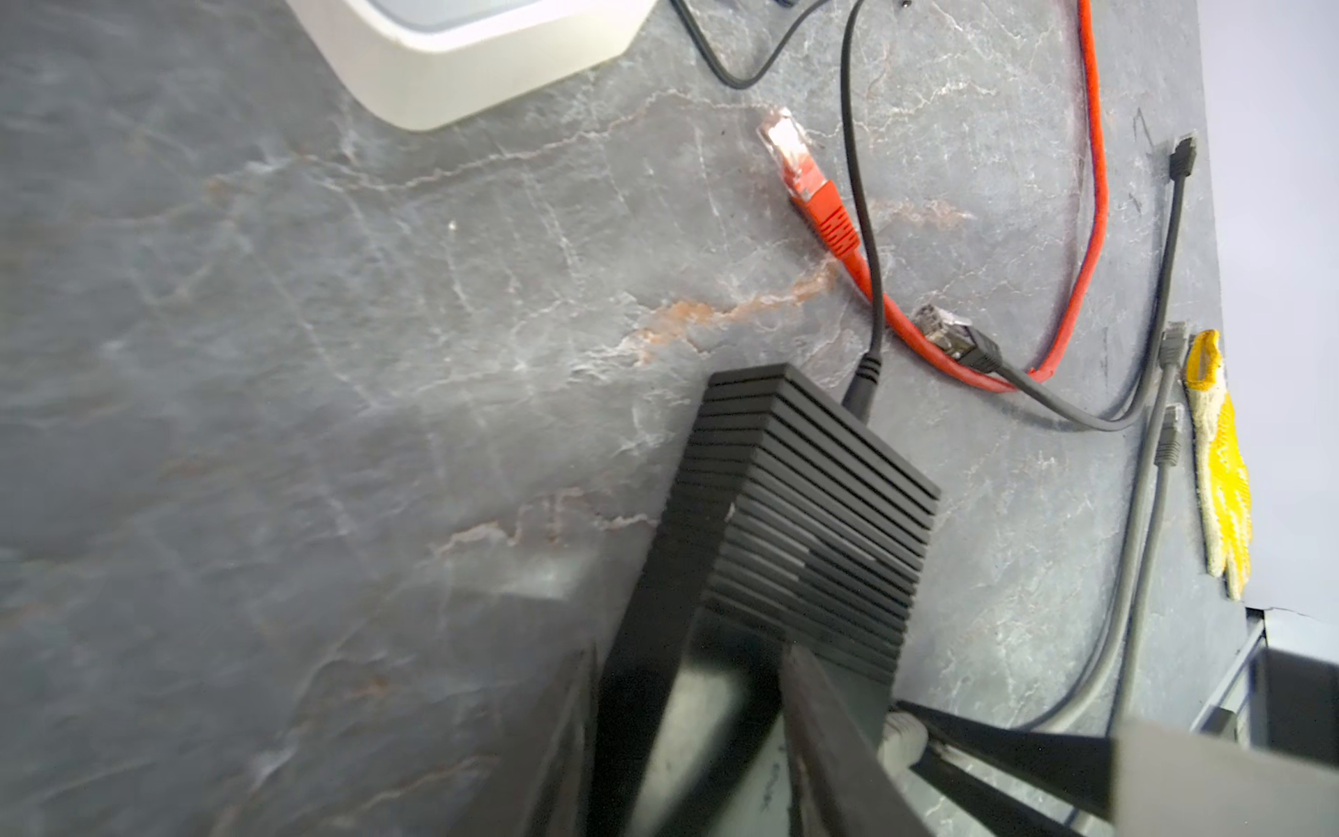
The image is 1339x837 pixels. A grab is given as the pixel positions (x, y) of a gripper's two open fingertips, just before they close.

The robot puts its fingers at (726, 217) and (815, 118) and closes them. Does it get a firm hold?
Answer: Yes

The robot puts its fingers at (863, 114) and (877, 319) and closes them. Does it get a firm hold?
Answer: No

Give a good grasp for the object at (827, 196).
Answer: [[774, 66], [783, 303]]

